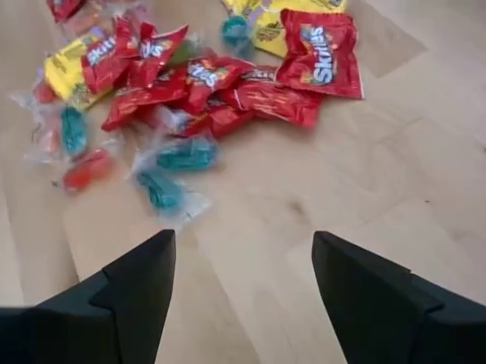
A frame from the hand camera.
**Does nudging the yellow packet near column 259, row 19 toward the right edge of the picture mean closing in on the teal sweet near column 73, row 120 sideways?**
No

**Suppose the teal sweet stays put and the gripper edges left from the camera's view. Does the gap between them shrink?**
Yes

**Which side of the frame should the arm head for if it wants to touch the red packet near column 318, row 70: right or left?**
Right

**Pulling the red packet near column 318, row 70 to centre it in the picture: is the trailing edge its left or right side?**
Right

